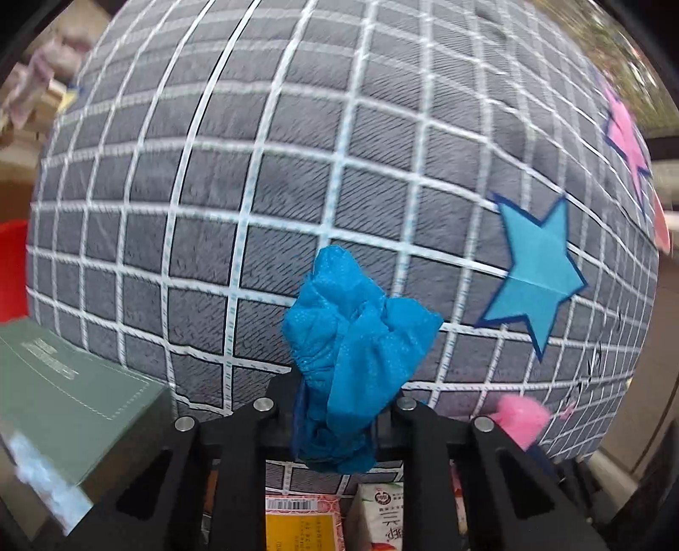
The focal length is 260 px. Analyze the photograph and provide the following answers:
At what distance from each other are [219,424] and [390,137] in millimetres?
140

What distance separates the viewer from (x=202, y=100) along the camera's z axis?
0.318ft

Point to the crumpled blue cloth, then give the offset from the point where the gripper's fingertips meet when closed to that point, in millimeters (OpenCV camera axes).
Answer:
(352, 335), offset (7, -19, -41)

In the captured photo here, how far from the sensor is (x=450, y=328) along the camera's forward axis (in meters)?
0.131

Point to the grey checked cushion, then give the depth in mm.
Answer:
(263, 178), 109 mm

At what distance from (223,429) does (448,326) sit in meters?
0.118

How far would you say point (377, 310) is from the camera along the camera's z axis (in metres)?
0.098

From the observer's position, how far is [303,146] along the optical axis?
0.108m

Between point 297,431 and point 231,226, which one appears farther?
point 231,226

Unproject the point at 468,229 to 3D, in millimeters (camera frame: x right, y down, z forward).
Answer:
(71, -31, 122)

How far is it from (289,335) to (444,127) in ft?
0.423

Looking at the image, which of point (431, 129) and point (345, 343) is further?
point (431, 129)

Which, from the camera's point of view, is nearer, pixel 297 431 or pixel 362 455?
pixel 297 431

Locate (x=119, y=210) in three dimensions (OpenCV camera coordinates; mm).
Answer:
(-117, -44, 103)

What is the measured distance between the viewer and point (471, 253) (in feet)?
0.408

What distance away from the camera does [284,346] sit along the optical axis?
4.89 inches

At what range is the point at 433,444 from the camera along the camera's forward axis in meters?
0.058

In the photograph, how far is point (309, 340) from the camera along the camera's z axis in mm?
93

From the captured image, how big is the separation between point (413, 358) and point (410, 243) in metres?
0.061
